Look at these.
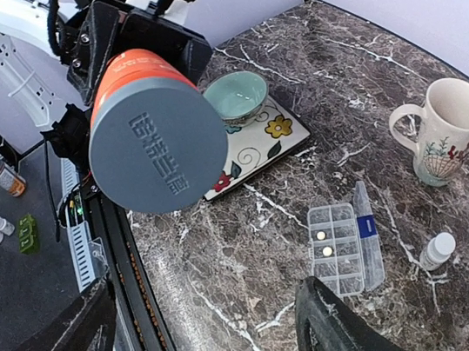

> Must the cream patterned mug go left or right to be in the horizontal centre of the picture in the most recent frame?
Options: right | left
left
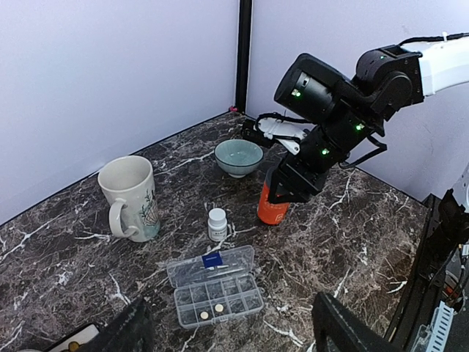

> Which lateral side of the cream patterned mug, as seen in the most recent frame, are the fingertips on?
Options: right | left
right
